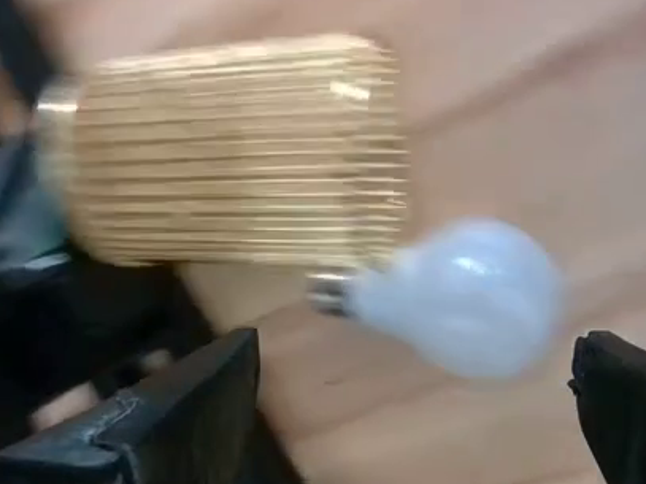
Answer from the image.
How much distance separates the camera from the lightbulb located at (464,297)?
20.1 centimetres.
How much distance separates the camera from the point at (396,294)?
20.9 centimetres.
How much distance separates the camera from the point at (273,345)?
25.9 centimetres.
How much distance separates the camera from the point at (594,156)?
19.0 centimetres.
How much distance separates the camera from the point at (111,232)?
22.6 centimetres.
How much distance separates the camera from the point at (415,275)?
20.6 centimetres.
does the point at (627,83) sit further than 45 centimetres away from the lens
No.
